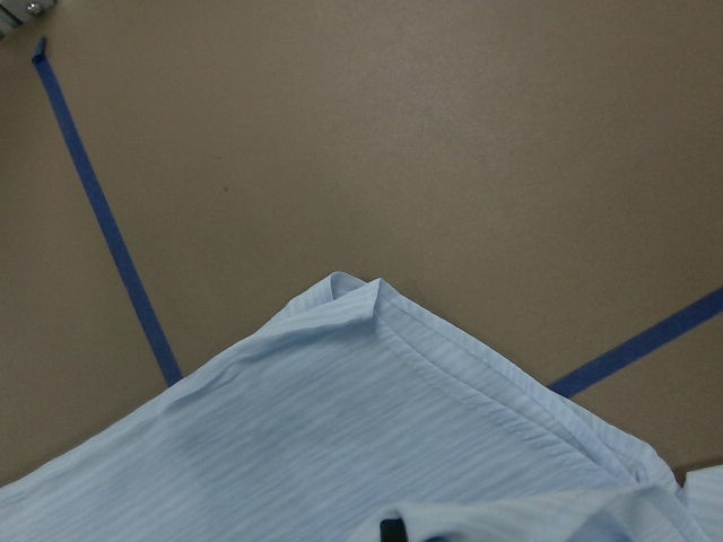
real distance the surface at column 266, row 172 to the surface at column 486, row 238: 13cm
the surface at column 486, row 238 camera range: 27cm
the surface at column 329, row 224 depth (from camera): 29cm
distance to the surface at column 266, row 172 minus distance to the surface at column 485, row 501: 6cm
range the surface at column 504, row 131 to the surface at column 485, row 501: 19cm
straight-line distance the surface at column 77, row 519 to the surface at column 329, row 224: 20cm
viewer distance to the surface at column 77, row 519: 27cm
